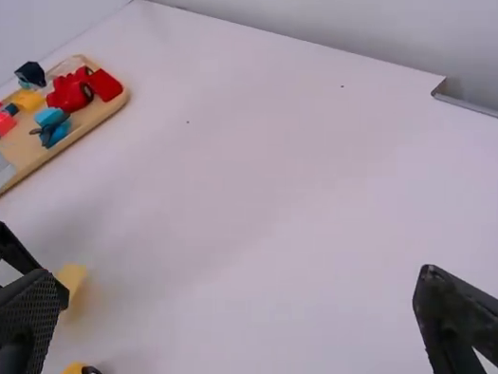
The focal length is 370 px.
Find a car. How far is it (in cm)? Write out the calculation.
Location: (73, 94)
Endpoints: (46, 101), (89, 84)
Apparent span = √((89 - 46)² + (101 - 84)²) = 46 px
Physical span ≈ 6.5 cm
Depth = focal length × physical span / apparent span = 370 × 6.5 / 46 = 52.3 cm
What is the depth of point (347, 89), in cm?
37.6
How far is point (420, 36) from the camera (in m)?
0.361
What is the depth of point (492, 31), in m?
0.305
